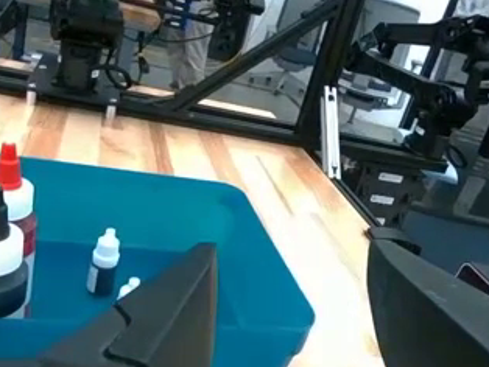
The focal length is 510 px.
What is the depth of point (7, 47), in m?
2.809
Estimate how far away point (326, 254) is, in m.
0.518
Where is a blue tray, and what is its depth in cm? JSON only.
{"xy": [170, 213], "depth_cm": 43.1}
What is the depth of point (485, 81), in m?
0.804
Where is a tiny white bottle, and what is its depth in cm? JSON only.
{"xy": [108, 246], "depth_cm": 34.8}
